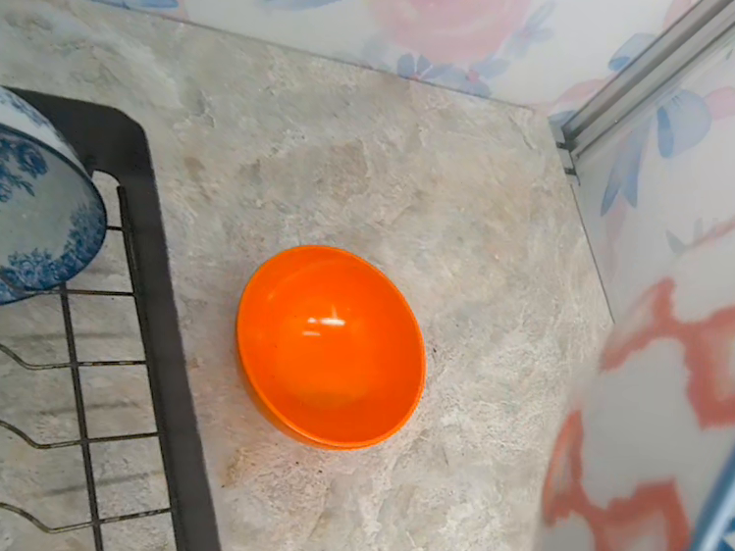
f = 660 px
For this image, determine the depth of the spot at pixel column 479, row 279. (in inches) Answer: Roughly 21.0 inches from the viewpoint.
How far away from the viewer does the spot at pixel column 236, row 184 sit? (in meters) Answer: It's roughly 0.461 meters from the lens.
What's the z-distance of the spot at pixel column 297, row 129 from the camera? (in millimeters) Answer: Looks like 506 millimeters.
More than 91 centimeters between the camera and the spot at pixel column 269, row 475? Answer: Nope.
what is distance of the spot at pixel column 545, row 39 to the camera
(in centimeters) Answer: Around 60.4 centimeters.
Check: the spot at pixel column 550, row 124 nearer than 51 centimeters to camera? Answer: Nope.
